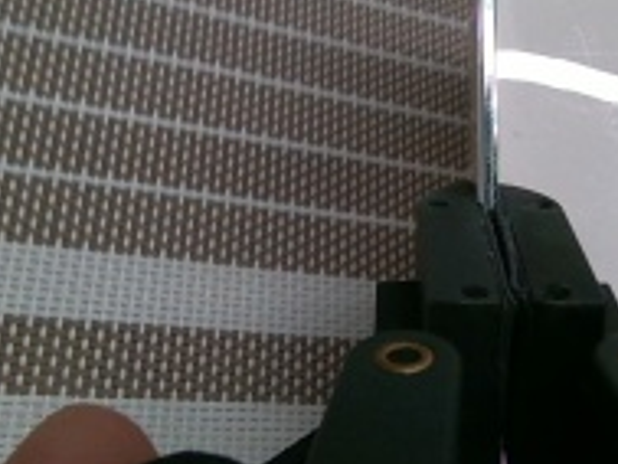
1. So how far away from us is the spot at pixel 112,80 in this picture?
13.2 centimeters
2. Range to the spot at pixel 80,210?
12.3 centimeters
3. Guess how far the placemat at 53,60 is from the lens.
13.0 centimeters
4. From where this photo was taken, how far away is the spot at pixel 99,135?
12.8 centimeters
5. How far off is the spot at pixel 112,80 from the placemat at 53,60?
1.0 centimeters
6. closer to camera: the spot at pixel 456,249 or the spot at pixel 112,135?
The spot at pixel 456,249
